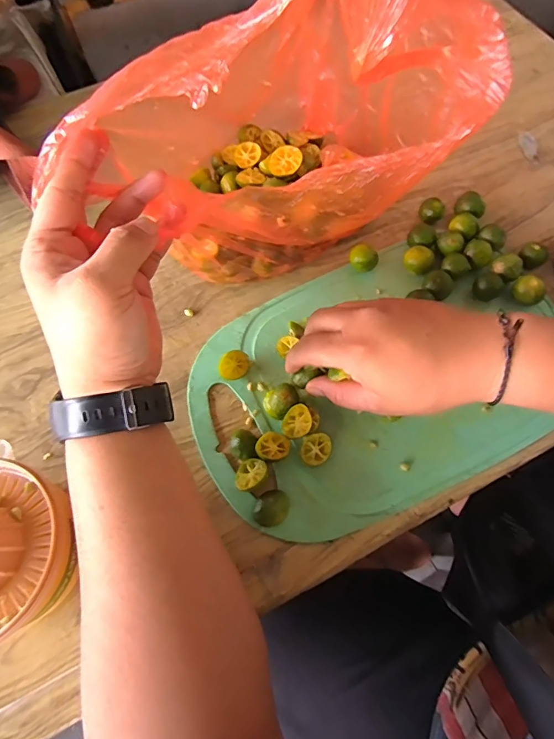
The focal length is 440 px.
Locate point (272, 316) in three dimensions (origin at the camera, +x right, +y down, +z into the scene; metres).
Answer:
(-0.004, -0.048, 0.396)

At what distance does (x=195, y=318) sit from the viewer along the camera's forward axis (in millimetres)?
399

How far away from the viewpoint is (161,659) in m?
0.227

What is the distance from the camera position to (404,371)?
0.923 feet

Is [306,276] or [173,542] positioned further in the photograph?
[306,276]

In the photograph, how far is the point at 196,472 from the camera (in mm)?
345

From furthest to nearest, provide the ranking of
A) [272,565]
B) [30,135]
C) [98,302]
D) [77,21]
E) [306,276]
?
[77,21] → [30,135] → [306,276] → [272,565] → [98,302]

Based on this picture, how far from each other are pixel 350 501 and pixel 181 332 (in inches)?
7.97

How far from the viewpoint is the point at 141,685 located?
0.222 meters

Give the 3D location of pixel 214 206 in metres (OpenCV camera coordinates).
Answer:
(-0.044, -0.115, 0.312)

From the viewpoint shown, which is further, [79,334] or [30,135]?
[30,135]

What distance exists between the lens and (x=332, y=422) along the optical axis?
1.156 feet

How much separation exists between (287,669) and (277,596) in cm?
15.7

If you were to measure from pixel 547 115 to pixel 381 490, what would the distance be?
47.2cm

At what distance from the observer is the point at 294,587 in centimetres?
31.4

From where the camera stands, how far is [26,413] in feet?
1.215

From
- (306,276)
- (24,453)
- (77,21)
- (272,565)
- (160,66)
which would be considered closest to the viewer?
(160,66)

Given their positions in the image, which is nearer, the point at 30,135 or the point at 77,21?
the point at 30,135

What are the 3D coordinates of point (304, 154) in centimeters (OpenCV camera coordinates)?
(2.6, -20.0, 41.2)

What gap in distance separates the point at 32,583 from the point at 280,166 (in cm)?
37.0

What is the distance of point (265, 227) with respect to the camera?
34.0 centimetres

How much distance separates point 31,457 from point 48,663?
146mm

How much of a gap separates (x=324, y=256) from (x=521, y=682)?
34.9 cm
